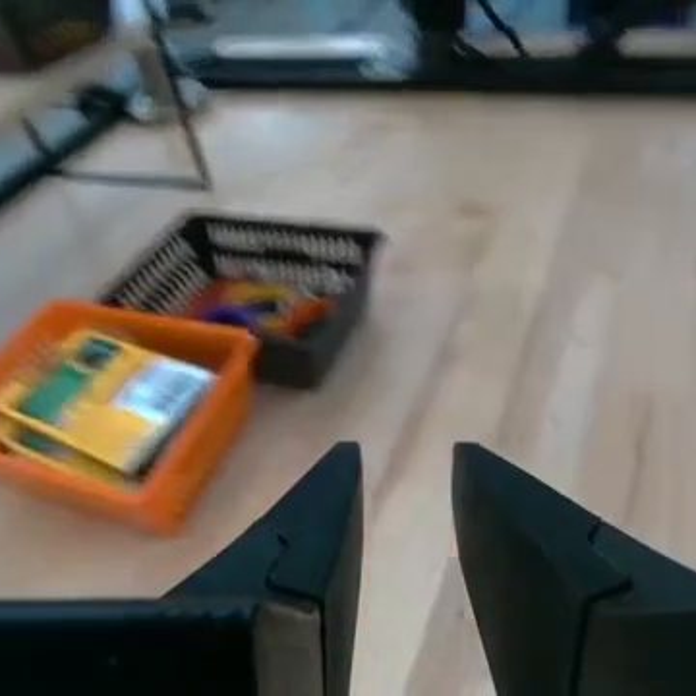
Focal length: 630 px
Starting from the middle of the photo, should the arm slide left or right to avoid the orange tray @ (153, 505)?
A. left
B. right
B
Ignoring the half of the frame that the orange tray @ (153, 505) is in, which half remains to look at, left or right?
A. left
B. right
B
